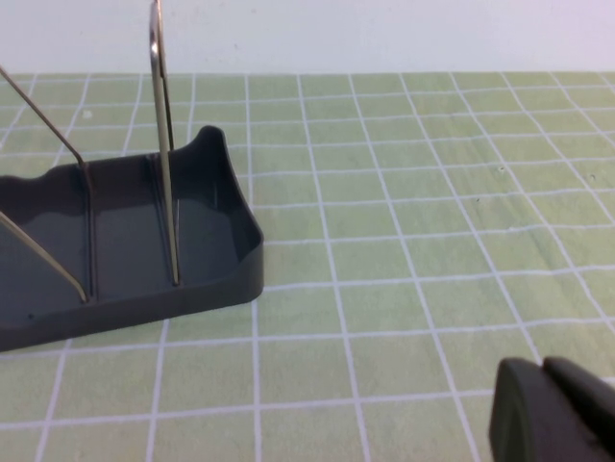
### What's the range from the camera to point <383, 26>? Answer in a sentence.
Point <383, 26> is at a depth of 64.9 centimetres.

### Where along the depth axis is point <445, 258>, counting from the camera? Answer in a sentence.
Seen from the camera, point <445, 258> lies at a depth of 44.1 centimetres.

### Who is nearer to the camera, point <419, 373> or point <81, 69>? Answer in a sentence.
Of the two, point <419, 373> and point <81, 69>, the one nearest the camera is point <419, 373>.

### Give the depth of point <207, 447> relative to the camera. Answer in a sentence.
The z-distance from the camera to point <207, 447> is 32.0 centimetres.

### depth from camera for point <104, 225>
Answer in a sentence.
Relative to the camera, point <104, 225> sits at a depth of 46.4 centimetres.

